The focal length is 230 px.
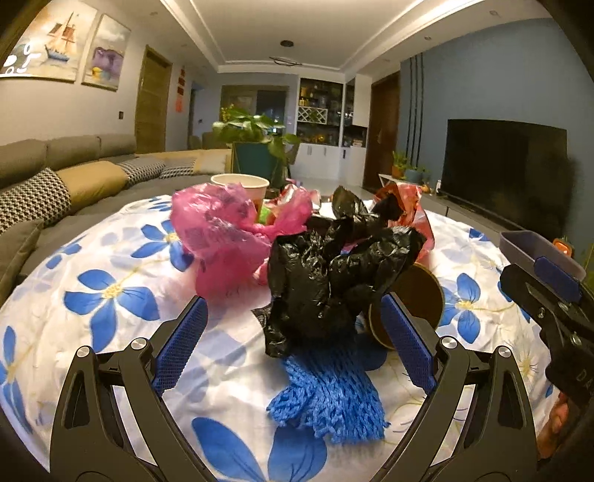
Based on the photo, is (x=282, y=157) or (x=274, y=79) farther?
(x=274, y=79)

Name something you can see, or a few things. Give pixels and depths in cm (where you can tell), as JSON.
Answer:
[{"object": "paper cup", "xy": [241, 183]}, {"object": "crumpled black plastic bag", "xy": [327, 274], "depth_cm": 14.2}, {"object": "blue foam net", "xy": [327, 400]}, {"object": "pink bag", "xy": [219, 237], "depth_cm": 17.2}]

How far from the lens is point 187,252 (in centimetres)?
24.1

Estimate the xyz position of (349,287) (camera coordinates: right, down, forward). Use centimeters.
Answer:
(3.3, 3.1, 13.2)

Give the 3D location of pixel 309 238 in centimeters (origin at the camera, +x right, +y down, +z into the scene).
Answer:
(1.0, 0.2, 17.0)

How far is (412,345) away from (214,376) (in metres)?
0.123

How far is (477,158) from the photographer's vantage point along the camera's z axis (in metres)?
1.482

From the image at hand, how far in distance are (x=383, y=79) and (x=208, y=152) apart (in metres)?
3.482

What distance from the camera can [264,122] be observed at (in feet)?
1.977

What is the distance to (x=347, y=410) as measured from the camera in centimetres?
10.1

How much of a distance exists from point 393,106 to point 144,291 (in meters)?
4.218

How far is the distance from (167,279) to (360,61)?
15.330ft

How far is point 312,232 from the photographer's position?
6.86 inches

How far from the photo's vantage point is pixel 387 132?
11.494 ft

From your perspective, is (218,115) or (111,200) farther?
(218,115)

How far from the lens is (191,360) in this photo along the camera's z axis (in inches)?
5.14

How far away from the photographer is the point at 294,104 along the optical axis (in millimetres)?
4457

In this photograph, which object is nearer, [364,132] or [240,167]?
[240,167]
